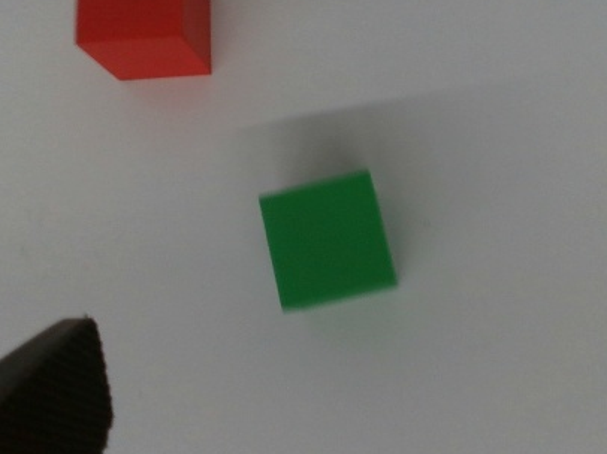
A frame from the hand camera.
Operator: Approach-axis distance from fingertips to the red cube at pixel (144, 8), please.
Robot: 8.7 inches
Operator: How far apart sideways are the gripper tips and the green cube at pixel (328, 238), and in what direction?
Robot: Left 0.5 inches
Operator: Estimate how much forward motion is left before the fingertips come level with the green cube at pixel (328, 238).
Robot: 6.2 inches
Operator: lateral/vertical alignment correction for the red cube at pixel (144, 8)
Robot: Left 3.9 inches, up 1.9 inches
